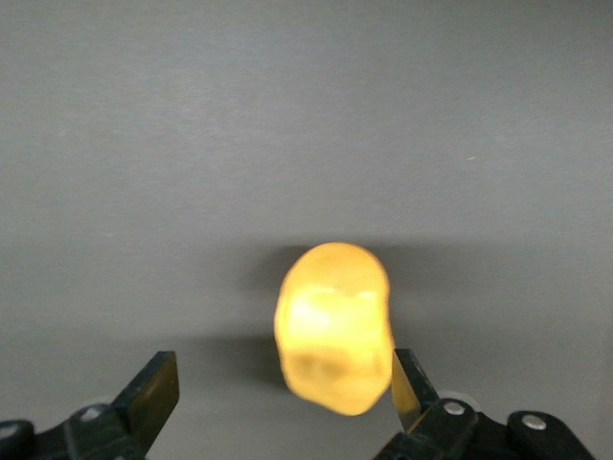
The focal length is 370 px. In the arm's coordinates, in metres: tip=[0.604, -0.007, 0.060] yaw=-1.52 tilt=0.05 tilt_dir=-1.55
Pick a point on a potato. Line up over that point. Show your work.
Potato: at (334, 327)
Where the gripper would land: (286, 362)
Error right in the image ≈ 0.023 m
Error up in the image ≈ 0.019 m
Image right, in the arm's axes = (cos(yaw), sin(yaw)) = (cos(-1.52), sin(-1.52)) = (0.051, -0.999)
Image up, in the arm's axes = (-sin(yaw), cos(yaw)) = (0.999, 0.051)
Move = error right · image right + error up · image up = 0.023 · (0.051, -0.999) + 0.019 · (0.999, 0.051) = (0.020, -0.022) m
New position = tip + move = (0.604, -0.007) + (0.020, -0.022) = (0.624, -0.029) m
Distance to move = √(0.020² + (-0.022)²) = 0.030 m
Lined up already (within 0.02 m)? 0.030 ≥ 0.02, so no
